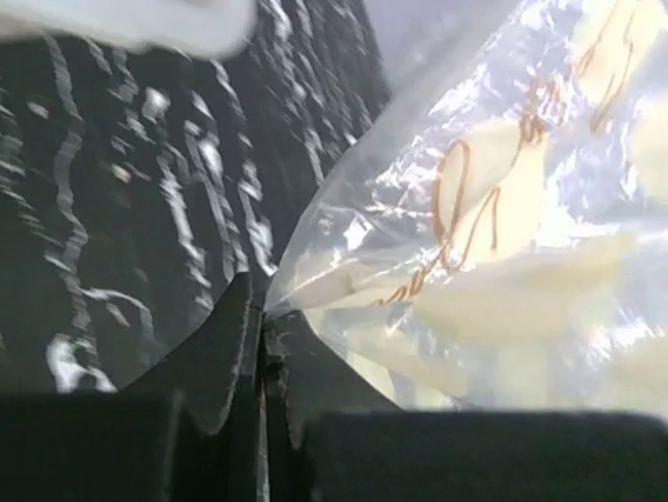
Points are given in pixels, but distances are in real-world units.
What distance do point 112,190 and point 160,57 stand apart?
95mm

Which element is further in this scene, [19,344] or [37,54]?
[37,54]

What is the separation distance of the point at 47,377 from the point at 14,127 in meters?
0.094

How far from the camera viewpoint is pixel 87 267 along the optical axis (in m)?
0.254

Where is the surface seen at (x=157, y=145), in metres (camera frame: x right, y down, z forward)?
(-0.088, -0.052, 0.314)

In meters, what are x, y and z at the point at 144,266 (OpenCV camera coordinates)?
(-0.085, 0.007, 0.286)

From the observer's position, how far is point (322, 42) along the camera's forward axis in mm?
563

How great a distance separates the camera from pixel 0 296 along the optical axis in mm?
214

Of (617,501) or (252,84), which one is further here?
(252,84)

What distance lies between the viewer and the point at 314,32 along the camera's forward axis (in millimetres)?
552

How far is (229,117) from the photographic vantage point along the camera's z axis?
0.385m

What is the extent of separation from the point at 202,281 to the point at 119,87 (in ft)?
0.337

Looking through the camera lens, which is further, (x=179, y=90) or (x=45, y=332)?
(x=179, y=90)

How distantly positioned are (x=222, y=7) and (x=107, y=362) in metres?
0.147

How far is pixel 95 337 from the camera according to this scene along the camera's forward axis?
0.822ft

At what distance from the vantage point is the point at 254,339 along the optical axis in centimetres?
10.4

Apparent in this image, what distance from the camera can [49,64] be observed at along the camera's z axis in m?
0.257
